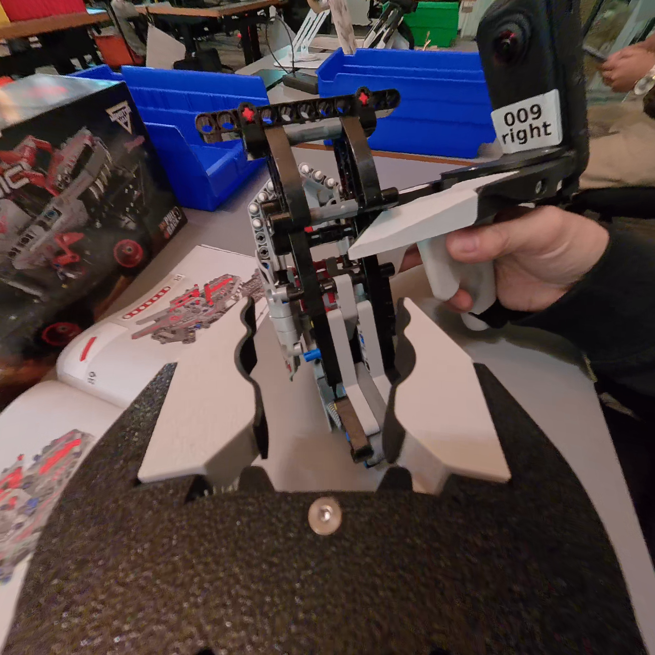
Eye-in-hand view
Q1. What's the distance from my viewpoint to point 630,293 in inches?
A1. 7

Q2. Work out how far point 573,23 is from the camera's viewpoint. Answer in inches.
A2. 6

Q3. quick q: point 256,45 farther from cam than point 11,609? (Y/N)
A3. Y

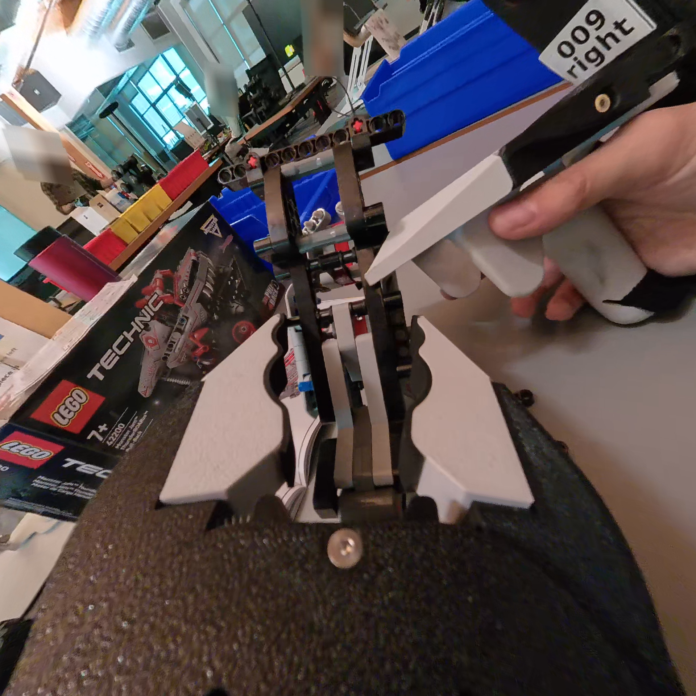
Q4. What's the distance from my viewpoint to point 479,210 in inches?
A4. 4

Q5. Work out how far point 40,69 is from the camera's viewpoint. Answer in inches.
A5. 185

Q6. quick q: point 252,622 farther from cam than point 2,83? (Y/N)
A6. N

